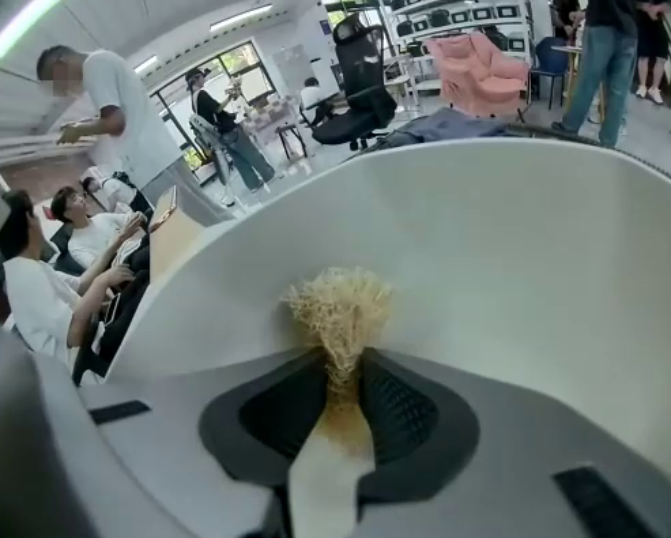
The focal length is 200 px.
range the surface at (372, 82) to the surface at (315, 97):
196.3cm
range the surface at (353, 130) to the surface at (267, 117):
138.1cm
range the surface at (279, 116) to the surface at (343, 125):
124.5cm
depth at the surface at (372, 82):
103.4cm
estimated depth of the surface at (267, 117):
185.5cm
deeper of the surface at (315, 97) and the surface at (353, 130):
The surface at (315, 97)
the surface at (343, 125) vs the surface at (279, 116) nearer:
The surface at (343, 125)
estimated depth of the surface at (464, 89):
102.1cm
